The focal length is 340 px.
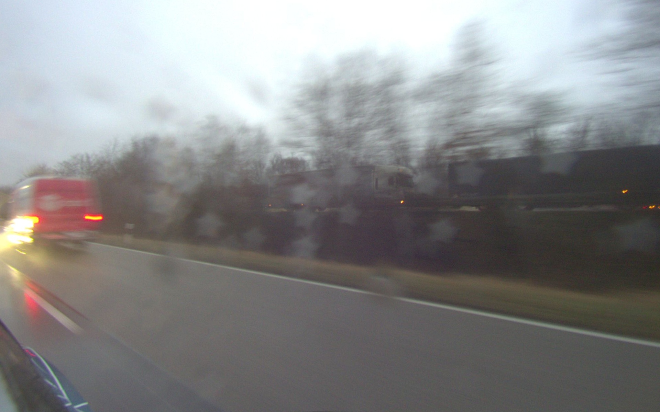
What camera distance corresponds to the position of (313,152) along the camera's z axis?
19101mm

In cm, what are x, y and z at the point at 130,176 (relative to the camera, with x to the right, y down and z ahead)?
(-1679, -236, 2956)

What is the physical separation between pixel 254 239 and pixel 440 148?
9150 millimetres

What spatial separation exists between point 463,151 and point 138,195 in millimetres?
23828

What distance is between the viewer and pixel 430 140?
12079 mm

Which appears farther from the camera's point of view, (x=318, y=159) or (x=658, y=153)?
(x=318, y=159)

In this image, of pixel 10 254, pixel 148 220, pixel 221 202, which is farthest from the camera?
pixel 148 220

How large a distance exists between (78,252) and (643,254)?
14714 millimetres

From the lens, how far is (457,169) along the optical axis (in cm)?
1041

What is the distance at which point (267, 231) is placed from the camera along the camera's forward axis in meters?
15.2

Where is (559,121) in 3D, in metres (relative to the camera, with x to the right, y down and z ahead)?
(7.96, -2.75, 11.64)

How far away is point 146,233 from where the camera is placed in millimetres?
23078

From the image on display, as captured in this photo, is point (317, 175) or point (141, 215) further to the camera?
point (141, 215)

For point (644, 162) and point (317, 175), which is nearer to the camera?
point (644, 162)

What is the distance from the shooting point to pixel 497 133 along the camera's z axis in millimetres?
9901

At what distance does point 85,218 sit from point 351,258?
9.21 metres

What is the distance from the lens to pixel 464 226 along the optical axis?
1180cm

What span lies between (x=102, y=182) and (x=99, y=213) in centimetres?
97

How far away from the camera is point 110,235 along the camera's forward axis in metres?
11.4

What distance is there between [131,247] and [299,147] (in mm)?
9014

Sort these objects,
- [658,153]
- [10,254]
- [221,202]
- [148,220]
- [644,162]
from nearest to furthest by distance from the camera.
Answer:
[658,153], [644,162], [10,254], [221,202], [148,220]

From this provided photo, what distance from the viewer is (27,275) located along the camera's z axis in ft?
27.9

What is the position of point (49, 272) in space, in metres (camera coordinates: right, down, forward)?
(-6.99, 1.67, 8.72)
